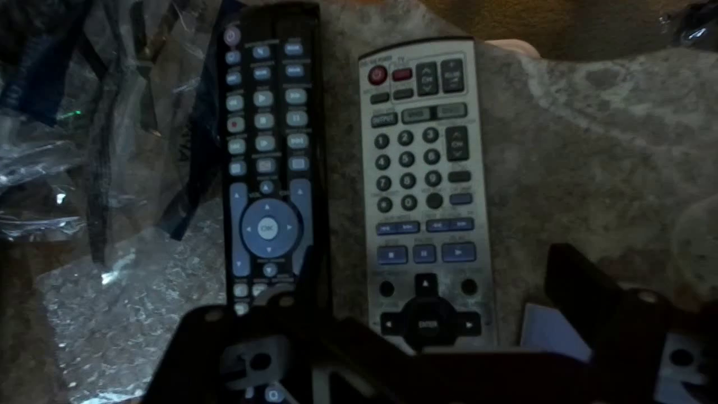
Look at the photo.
Input: quick q: pixel <370, 246> under 10 cm from the cam? (Y/N)
Output: N
Input: How far away from the viewer does pixel <598, 94> sit? (in centimetres) Use a full sentence.
Output: The distance from the camera to pixel <598, 94> comes out to 17.1 cm.
Input: Pixel <233, 168>: less than 7 cm from camera? (Y/N)
Output: N
Input: ok so pixel <297, 208> and pixel <201, 103>, which one is further away from the camera in this shot
Use a full sentence.
Output: Between pixel <297, 208> and pixel <201, 103>, the one lying at greater depth is pixel <201, 103>.
Input: Tell me the distance between the camera and pixel <239, 35>. (in centimetres) Tell me briefly.
Output: The photo places pixel <239, 35> at a depth of 18.0 cm.
Input: What's the depth to pixel <483, 88>? (in centimetres) Tell me briefly.
Output: Pixel <483, 88> sits 17.8 cm from the camera.
Input: how far apart pixel <483, 88> and pixel <239, 35>
(in centimetres) Tell me briefly.
Output: The Euclidean distance from pixel <483, 88> to pixel <239, 35> measures 10.8 cm.
Input: Estimate the true distance between pixel <370, 246> and pixel <233, 168>. (in centimetres) Tell me briefly.
Output: The Euclidean distance from pixel <370, 246> to pixel <233, 168> measures 6.8 cm.
